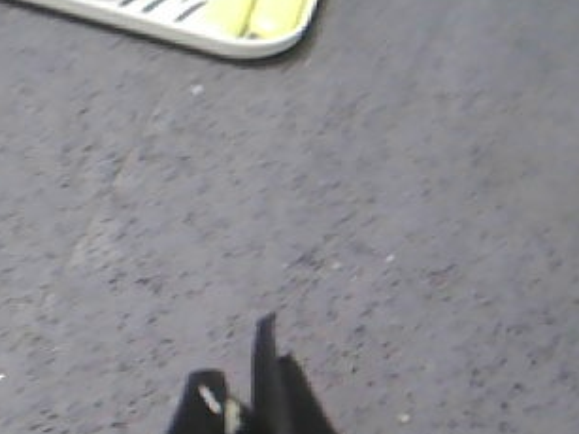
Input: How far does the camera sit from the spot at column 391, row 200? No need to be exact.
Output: 386 millimeters
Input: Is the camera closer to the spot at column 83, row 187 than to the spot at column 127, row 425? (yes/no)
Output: no
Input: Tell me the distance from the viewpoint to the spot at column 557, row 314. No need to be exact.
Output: 356 millimeters
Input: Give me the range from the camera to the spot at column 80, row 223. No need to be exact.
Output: 344 millimeters
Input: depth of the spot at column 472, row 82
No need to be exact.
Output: 460 millimeters
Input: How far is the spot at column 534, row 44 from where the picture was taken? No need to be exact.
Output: 495 millimeters
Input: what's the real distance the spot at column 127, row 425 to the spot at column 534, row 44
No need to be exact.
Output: 314 millimeters
